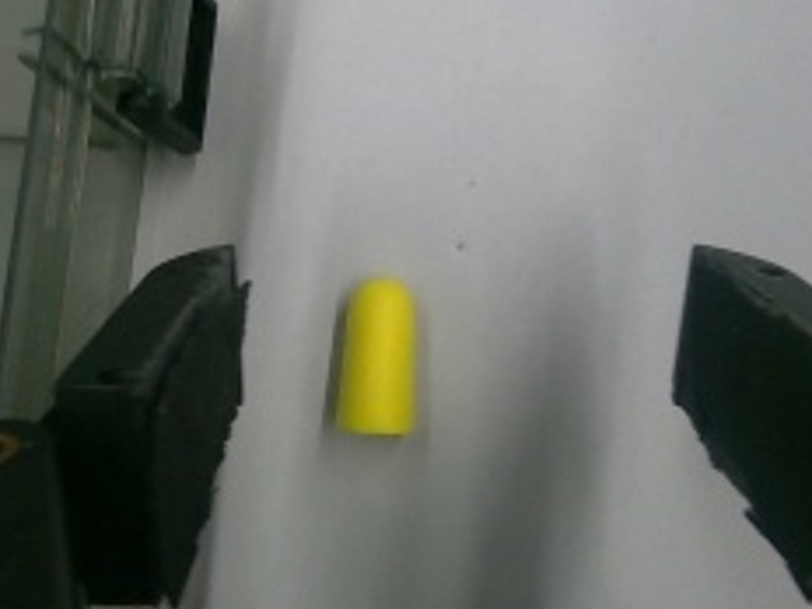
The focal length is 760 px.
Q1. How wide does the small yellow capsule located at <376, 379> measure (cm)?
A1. Roughly 1.1 centimeters.

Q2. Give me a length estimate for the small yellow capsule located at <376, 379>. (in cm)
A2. I'd put the small yellow capsule located at <376, 379> at 2.4 centimeters.

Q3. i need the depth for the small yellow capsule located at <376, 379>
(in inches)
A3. It's roughly 4.6 inches from the lens.

